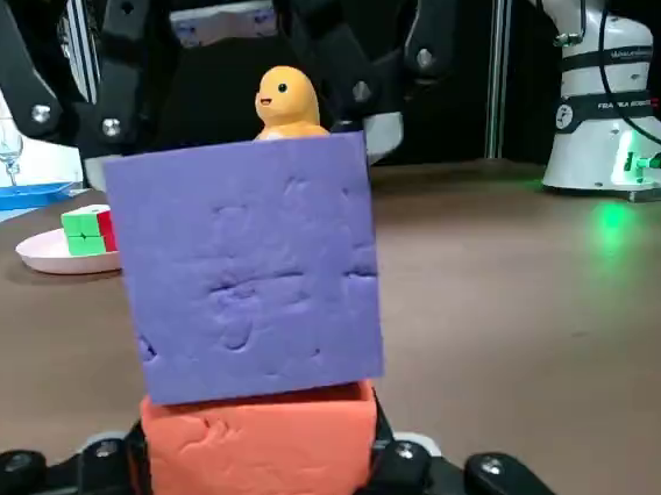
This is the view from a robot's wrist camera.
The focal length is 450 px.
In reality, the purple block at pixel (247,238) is 5.5cm wide.
